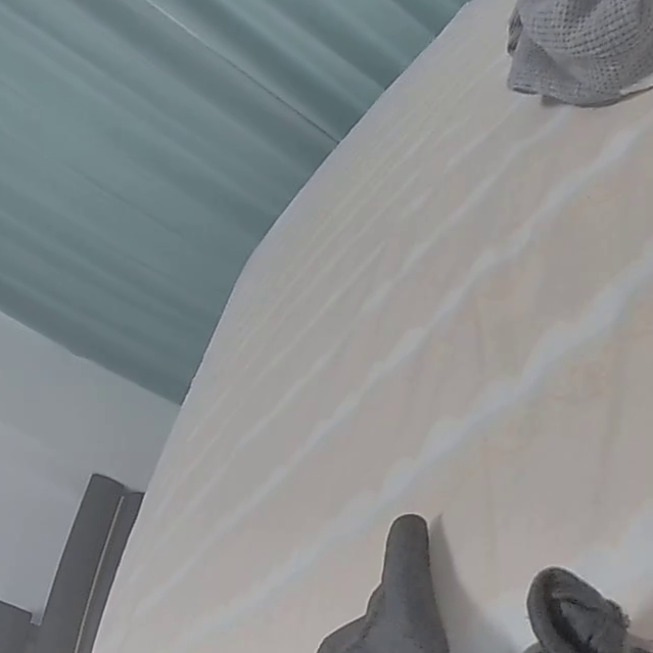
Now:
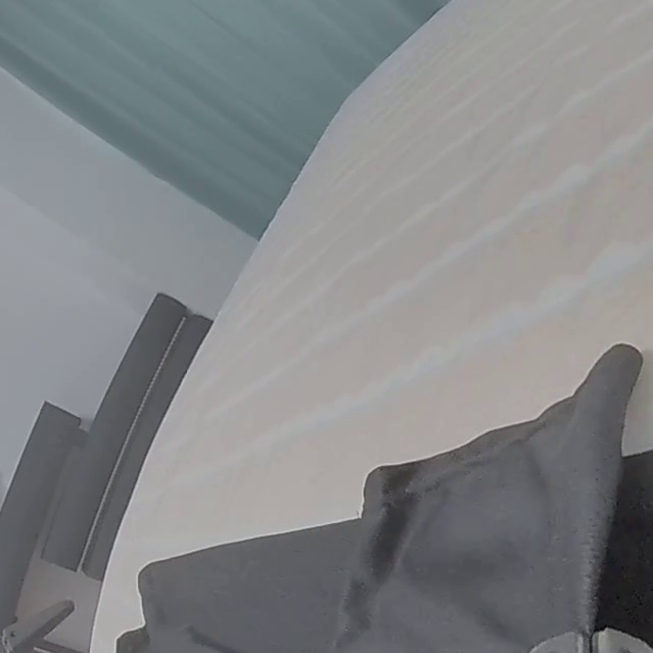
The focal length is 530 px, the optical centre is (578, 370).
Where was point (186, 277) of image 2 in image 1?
[118, 455]
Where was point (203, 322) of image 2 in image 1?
[138, 500]
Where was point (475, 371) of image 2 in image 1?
[332, 572]
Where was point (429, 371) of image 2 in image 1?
[298, 572]
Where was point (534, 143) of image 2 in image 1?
[381, 307]
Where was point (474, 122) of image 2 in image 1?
[339, 284]
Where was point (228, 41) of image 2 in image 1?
[130, 213]
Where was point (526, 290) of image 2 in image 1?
[370, 478]
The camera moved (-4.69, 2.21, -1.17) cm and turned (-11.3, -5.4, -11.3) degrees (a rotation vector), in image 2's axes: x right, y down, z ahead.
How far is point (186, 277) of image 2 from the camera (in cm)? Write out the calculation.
Match in image 1: (118, 455)
Lens distortion: too large to triangulate
Depth by eye ≈ 206.5 cm
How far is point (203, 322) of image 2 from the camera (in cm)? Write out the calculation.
Match in image 1: (138, 500)
Lens distortion: too large to triangulate
Depth by eye ≈ 201.9 cm
